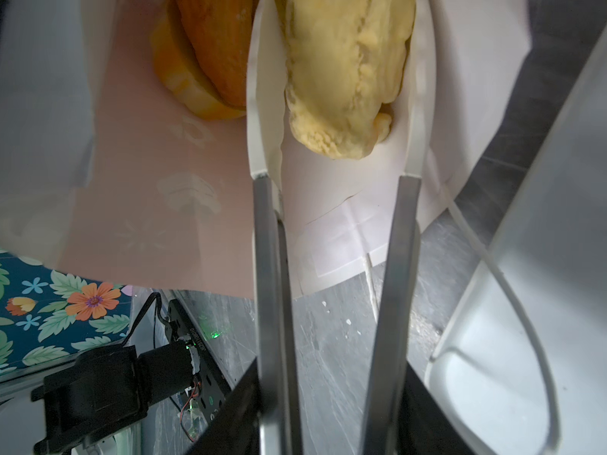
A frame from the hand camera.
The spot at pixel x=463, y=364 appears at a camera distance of 0.144 m.
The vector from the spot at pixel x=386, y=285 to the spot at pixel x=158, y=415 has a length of 0.629 m.
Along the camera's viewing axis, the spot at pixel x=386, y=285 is 0.075 m out.
